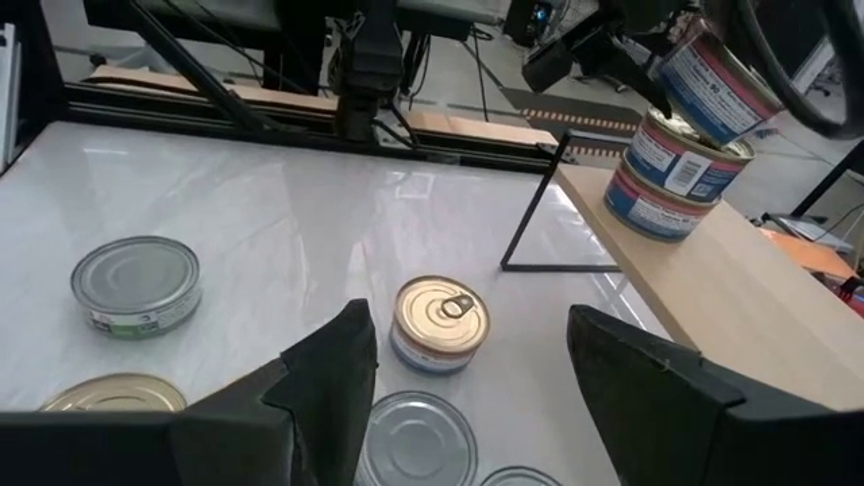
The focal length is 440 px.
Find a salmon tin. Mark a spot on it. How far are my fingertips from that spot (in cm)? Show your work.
Where the fingertips would meet: at (480, 318), depth ≈ 10.9 cm
Salmon tin: at (713, 78), depth ≈ 28.6 cm
Forward = object depth − fingertip depth = 28.6 − 10.9 = 17.7 cm
Right of the fingertips ≈ 17.3 cm
Down from the fingertips ≈ -12.8 cm
Distance = √(forward² + right² + down²) = √(17.7² + 17.3² + (-12.8)²) = 27.9 cm
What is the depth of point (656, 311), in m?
0.308
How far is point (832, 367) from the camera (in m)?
0.295
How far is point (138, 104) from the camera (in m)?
0.564
